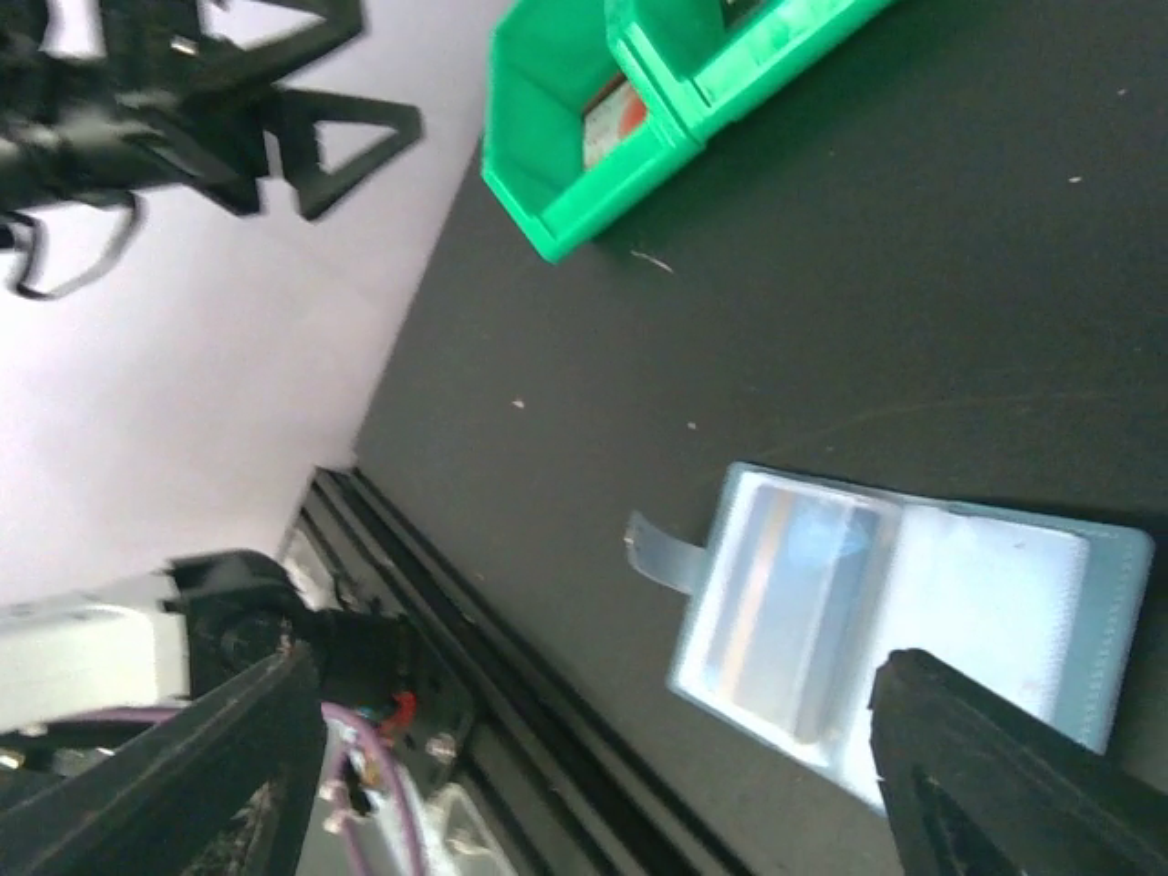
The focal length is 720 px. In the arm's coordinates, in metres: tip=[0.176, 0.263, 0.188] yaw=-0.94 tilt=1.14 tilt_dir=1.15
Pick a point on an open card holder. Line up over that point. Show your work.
Open card holder: at (1013, 604)
Going straight down, the gripper lands at: (1050, 744)
Gap right in the image: about 0.004 m
Gap up in the image: about 0.036 m
Image right, in the arm's axes = (cos(yaw), sin(yaw)) = (cos(-0.94), sin(-0.94)) = (0.590, -0.808)
Image up, in the arm's axes = (-sin(yaw), cos(yaw)) = (0.808, 0.590)
Move = gap right * image right + gap up * image up = 0.004 * (0.590, -0.808) + 0.036 * (0.808, 0.590) = (0.031, 0.018) m
Target = tip + move = (0.176, 0.263) + (0.031, 0.018) = (0.207, 0.281) m
Distance to move = sqrt(0.031^2 + 0.018^2) = 0.036 m
Lined up before the move (within 0.02 m)? 0.036 >= 0.02, so no
